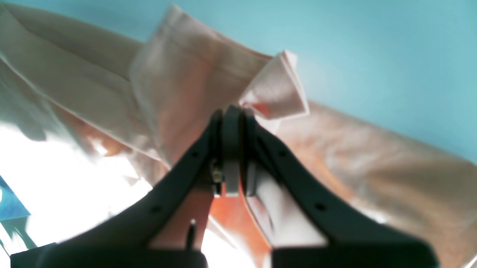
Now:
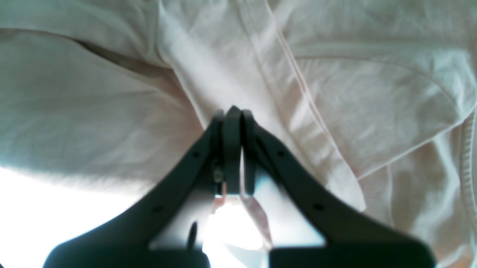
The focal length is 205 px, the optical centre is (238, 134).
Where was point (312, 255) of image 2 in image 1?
on the gripper
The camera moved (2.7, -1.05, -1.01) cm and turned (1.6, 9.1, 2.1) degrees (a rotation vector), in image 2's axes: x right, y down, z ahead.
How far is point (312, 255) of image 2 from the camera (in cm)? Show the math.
In image 1: it moves with the camera, so can't triangulate
Depth ≈ 4.0 cm
